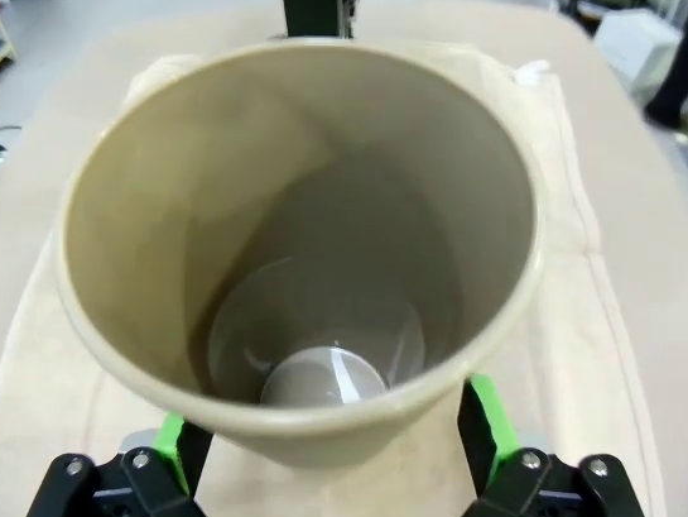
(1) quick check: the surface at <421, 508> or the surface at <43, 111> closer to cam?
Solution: the surface at <421, 508>
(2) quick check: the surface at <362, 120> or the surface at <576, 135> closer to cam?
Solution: the surface at <362, 120>
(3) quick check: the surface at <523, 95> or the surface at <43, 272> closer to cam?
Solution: the surface at <43, 272>
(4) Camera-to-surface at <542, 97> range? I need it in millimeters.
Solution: 333 mm
